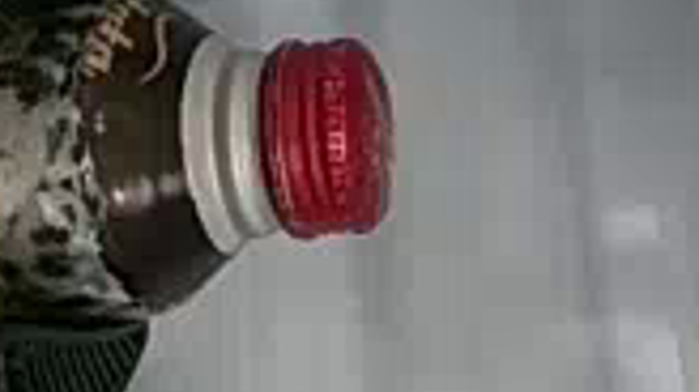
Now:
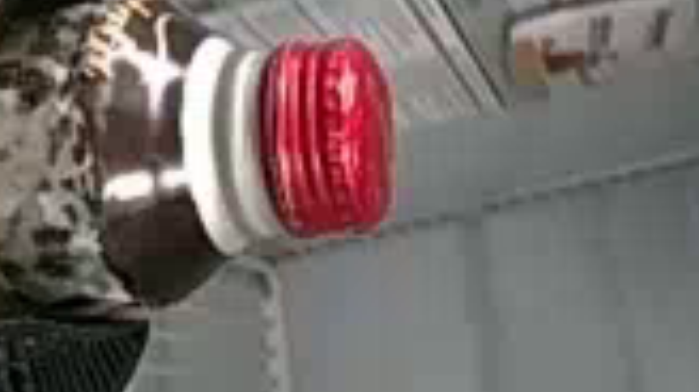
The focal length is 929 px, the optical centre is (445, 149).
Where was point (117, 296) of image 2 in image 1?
on the gripper
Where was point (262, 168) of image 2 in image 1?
moved
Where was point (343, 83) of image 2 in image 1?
moved
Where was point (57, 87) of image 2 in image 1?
moved
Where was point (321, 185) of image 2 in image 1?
moved
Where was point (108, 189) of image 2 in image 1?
moved
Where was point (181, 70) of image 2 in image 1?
moved
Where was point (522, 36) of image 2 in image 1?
out of view
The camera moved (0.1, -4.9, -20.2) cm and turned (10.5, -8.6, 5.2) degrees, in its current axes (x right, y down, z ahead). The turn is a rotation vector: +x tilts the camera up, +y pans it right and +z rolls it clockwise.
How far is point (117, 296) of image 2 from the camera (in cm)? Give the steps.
Match in image 1: it moves with the camera, so can't triangulate
Depth by eye ~ 14.5 cm
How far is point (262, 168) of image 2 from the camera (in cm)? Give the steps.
Match in image 1: it moved, so can't triangulate
Depth by eye ~ 14.1 cm
